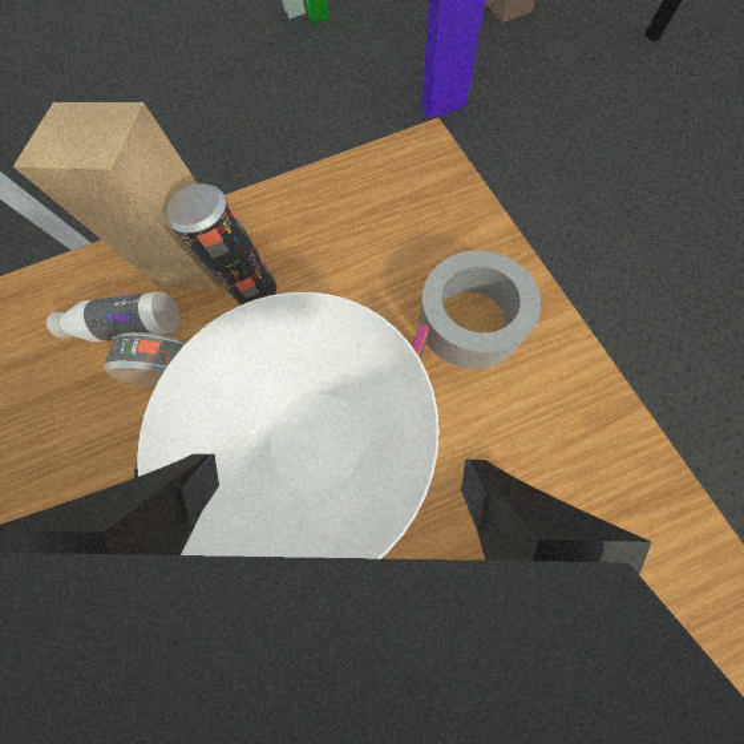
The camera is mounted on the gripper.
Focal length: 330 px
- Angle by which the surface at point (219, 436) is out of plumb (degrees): 36
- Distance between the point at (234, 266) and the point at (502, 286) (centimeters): 27
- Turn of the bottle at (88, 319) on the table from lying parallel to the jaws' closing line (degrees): 6
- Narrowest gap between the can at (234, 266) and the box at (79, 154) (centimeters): 2
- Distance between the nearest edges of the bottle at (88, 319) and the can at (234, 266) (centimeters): 7
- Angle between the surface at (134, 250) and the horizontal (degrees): 90
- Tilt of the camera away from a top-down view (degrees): 19
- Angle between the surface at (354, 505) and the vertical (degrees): 38
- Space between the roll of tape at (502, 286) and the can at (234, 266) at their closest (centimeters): 18
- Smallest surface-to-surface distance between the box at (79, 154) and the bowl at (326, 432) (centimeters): 11
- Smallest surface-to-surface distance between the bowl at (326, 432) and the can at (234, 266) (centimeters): 6
